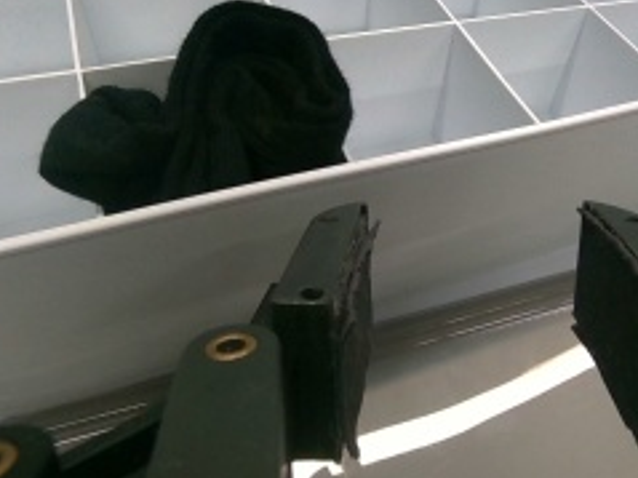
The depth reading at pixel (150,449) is seventy-one millimetres.
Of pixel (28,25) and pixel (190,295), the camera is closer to pixel (190,295).
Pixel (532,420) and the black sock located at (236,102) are one hundred twenty-five millimetres apart.
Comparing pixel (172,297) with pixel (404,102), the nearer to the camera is pixel (172,297).
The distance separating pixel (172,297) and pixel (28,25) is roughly one hundred fifty-seven millimetres.
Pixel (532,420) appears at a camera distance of one hundred sixty-seven millimetres.
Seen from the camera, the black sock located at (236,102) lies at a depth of one hundred fifty-eight millimetres.
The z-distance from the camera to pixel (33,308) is one hundred twenty-eight millimetres.
